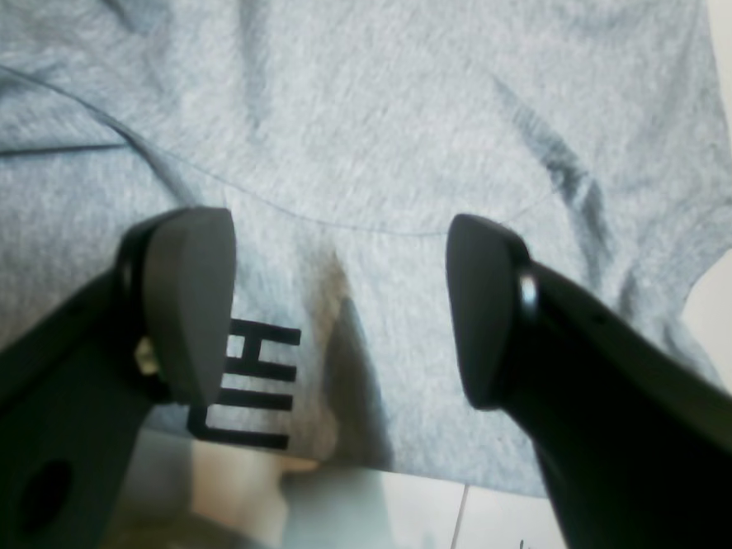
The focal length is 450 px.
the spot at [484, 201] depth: 198 mm
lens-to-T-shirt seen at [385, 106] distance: 188 mm
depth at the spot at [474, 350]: 97 mm
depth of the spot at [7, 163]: 144 mm
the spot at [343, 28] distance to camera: 186 mm
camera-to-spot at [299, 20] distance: 180 mm
